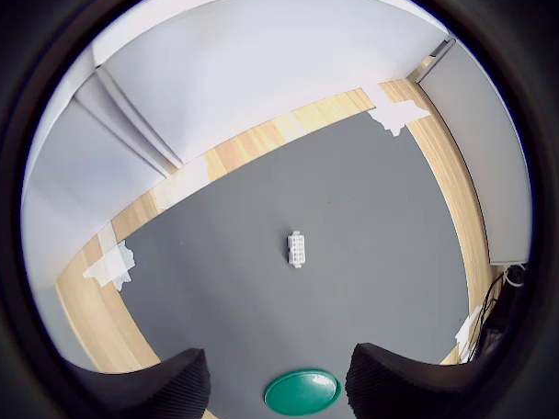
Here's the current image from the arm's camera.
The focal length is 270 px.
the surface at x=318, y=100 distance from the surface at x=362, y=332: 25.5 cm
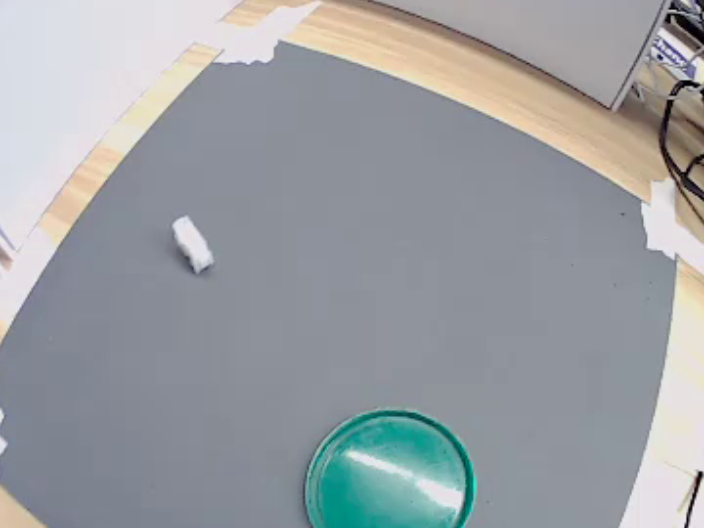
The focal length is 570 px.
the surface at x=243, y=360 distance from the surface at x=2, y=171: 19.1 cm
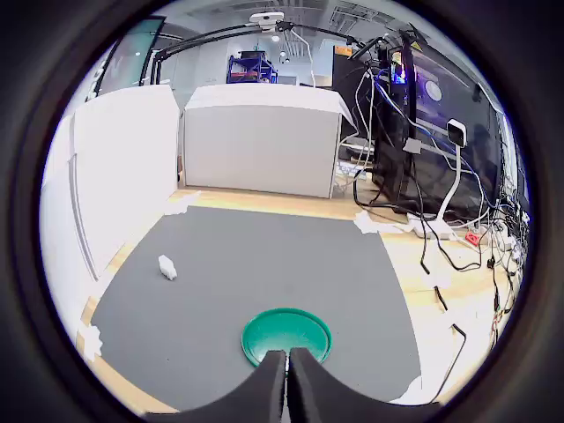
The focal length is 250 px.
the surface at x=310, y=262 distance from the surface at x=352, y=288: 7.2 cm
